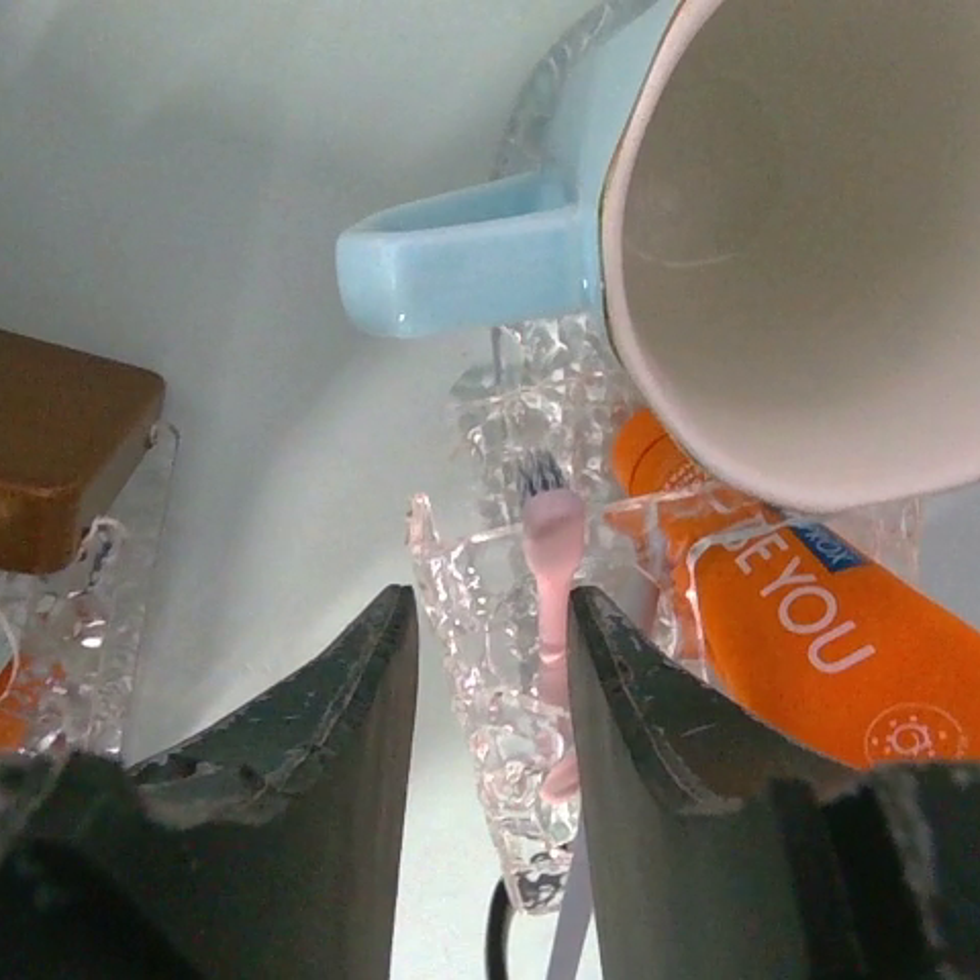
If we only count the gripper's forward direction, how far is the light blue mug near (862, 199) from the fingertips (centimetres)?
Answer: 6.8 centimetres
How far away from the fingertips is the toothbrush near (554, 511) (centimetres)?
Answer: 1.8 centimetres
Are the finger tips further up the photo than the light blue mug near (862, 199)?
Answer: no
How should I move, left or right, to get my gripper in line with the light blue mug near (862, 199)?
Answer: right
